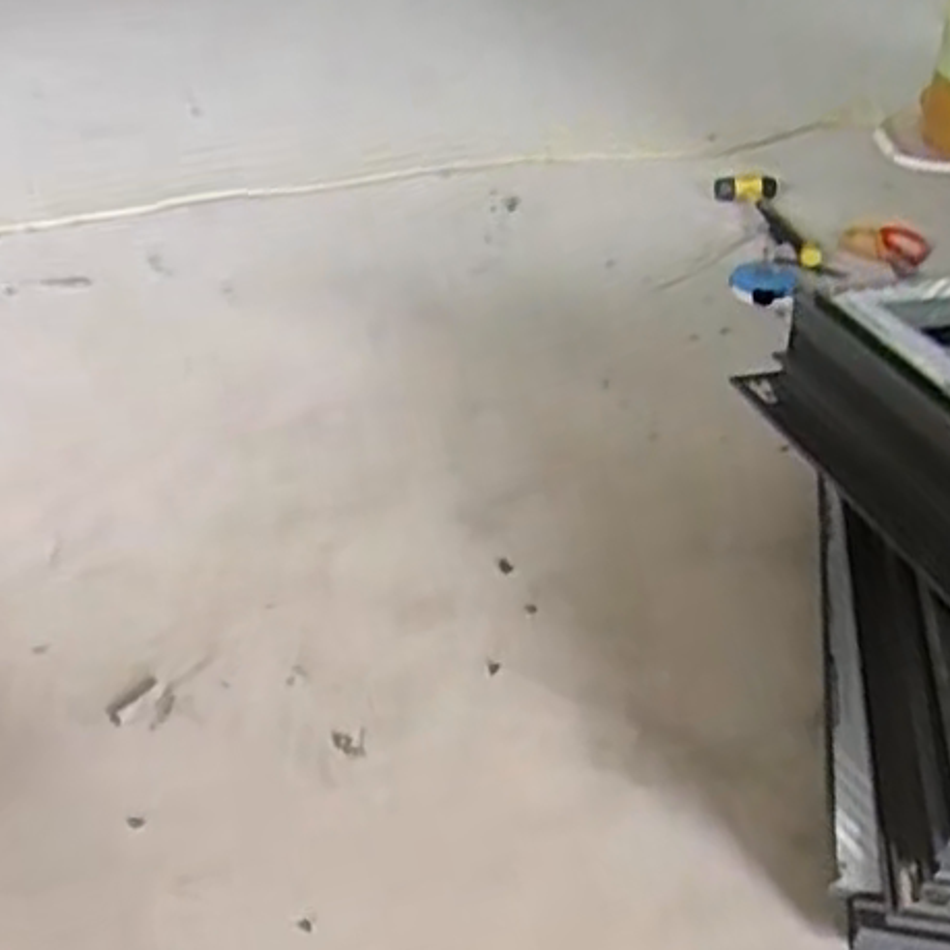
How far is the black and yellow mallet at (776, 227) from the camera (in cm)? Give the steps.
Edge pixels: (714, 179), (823, 265)
True span: about 17.0 cm
Span in the image = sqrt((823 - 714)^2 + (265 - 179)^2) = 139 px
Focal length: about 1270 px
Distance = focal length * true span / span in the image = 1270 * 17.0 / 139 = 155.3 cm
